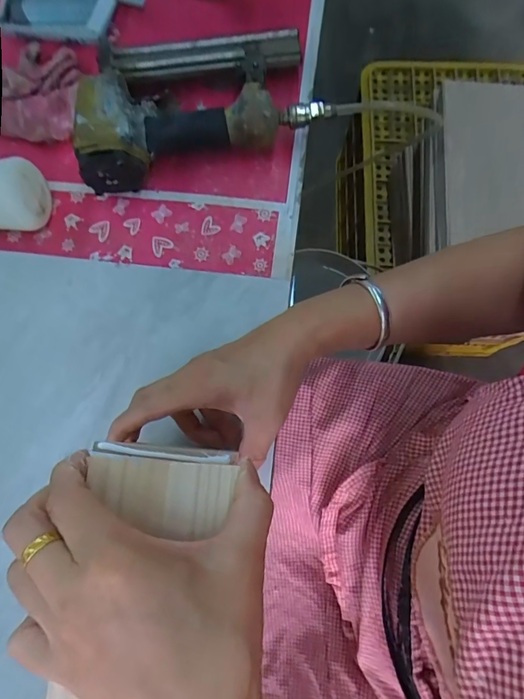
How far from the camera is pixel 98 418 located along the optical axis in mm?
382

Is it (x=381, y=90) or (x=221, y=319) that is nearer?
(x=221, y=319)

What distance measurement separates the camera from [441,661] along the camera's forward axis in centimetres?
26.4

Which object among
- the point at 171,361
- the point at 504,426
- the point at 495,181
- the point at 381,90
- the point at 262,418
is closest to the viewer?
the point at 504,426

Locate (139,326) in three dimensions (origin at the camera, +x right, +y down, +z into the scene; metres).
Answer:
(-0.117, -0.022, 0.398)

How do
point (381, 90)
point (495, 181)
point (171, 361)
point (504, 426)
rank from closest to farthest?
point (504, 426)
point (171, 361)
point (495, 181)
point (381, 90)

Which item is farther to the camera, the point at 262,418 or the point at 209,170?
the point at 209,170

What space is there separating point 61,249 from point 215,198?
0.168 m

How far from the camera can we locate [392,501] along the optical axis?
1.277 ft

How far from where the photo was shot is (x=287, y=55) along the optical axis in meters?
0.430

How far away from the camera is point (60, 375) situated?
39.1cm

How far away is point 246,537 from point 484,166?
2.449 ft

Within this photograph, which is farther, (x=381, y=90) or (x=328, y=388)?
(x=381, y=90)

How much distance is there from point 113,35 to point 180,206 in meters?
0.240

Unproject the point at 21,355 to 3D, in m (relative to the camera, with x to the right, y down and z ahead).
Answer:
(-0.227, 0.005, 0.392)

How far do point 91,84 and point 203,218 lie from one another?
0.516ft

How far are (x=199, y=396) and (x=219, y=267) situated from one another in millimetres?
168

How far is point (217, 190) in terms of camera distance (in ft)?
1.434

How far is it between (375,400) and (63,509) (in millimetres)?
332

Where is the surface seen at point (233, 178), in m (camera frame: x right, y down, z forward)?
(-0.030, -0.179, 0.434)

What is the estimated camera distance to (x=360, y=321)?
0.312 metres

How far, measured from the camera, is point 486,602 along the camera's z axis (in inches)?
7.26

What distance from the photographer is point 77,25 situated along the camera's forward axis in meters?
0.471
